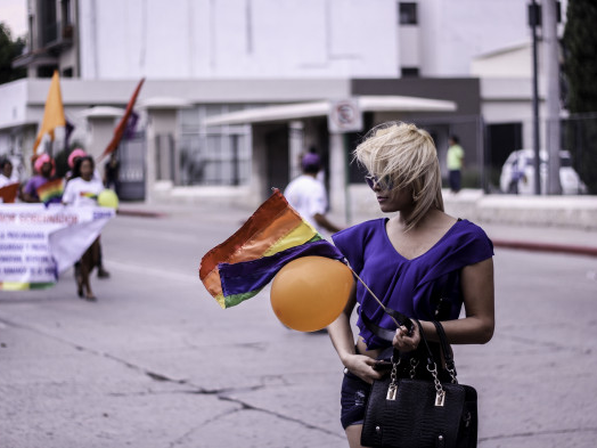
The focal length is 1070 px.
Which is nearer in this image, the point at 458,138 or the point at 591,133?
the point at 591,133

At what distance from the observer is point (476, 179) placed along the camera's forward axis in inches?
978

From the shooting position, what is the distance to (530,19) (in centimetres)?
2369

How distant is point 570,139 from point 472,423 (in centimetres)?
1907

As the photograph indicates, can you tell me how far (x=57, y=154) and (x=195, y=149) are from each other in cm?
593

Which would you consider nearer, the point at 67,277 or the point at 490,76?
the point at 67,277

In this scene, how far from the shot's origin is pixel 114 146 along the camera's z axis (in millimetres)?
12971

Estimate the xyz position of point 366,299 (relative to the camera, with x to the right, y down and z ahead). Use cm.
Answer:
(21, 23, 323)

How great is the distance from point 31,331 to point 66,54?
43.9m

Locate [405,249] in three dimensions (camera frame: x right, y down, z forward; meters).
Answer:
(0.32, 0.07, 3.18)

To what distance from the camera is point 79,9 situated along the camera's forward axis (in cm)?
4781

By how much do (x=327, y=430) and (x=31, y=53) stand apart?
50.8 m

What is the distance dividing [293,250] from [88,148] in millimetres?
36068

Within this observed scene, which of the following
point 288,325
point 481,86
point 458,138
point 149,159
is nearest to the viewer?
point 288,325

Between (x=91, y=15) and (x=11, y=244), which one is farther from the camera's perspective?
(x=91, y=15)

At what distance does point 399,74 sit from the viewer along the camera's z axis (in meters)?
50.6

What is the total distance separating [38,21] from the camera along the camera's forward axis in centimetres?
5466

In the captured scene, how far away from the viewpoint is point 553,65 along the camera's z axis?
2305cm

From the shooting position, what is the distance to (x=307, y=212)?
401 inches

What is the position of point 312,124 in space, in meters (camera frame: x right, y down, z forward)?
(0.39, -2.74, 29.43)

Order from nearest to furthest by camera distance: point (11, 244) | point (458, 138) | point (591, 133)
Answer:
point (11, 244)
point (591, 133)
point (458, 138)

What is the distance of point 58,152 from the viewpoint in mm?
38481

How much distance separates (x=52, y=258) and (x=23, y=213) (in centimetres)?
61
